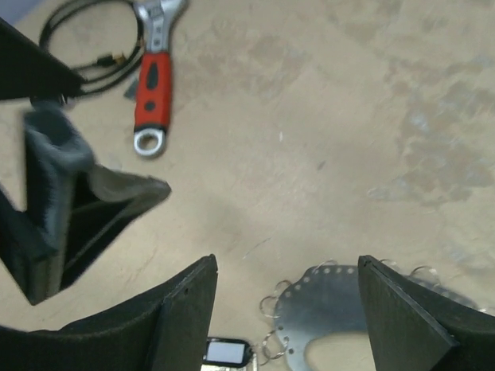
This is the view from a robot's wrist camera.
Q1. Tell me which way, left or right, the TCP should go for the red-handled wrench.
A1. Should be left.

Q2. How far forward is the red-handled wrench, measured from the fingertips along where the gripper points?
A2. Estimated 28.5 centimeters.

